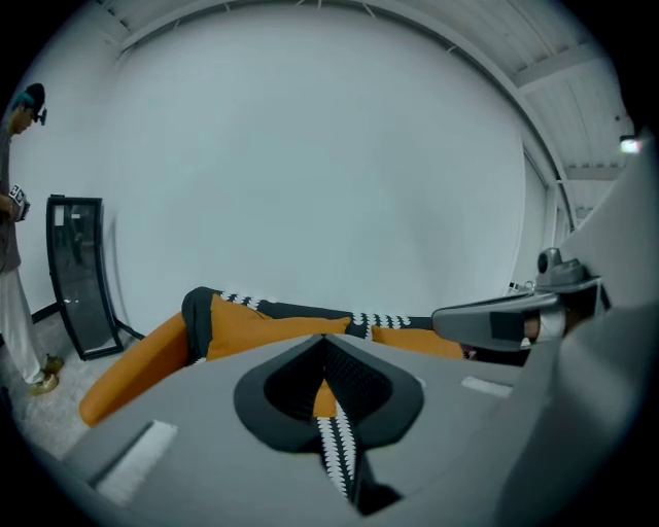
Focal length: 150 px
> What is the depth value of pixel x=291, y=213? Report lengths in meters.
0.610 m.
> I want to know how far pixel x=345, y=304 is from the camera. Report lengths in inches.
27.9 in.
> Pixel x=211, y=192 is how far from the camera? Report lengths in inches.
21.8 in.
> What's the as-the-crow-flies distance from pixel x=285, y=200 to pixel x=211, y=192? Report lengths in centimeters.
34.5 cm.
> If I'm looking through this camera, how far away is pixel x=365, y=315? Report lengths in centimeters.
70.3 cm.
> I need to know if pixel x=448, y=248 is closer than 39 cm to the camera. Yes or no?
No.
